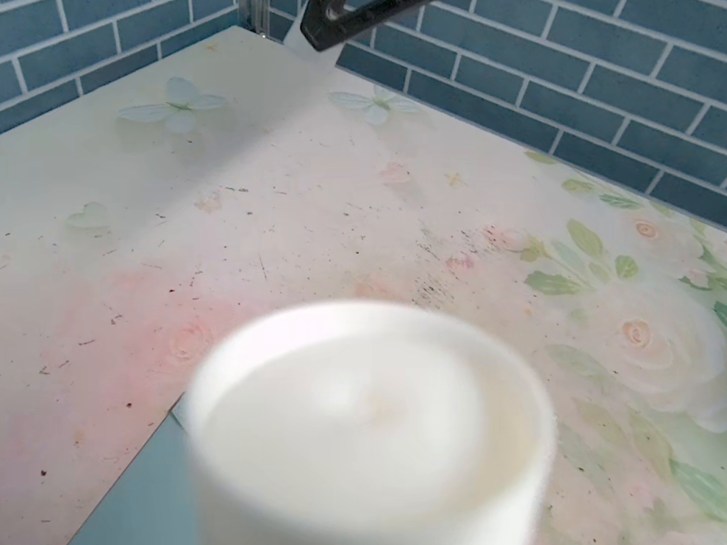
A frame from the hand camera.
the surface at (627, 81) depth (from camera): 0.587 metres
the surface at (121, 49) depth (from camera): 0.593 metres
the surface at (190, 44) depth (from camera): 0.690 metres
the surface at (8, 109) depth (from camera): 0.500 metres
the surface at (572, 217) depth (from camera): 0.535 metres
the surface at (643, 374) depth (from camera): 0.411 metres
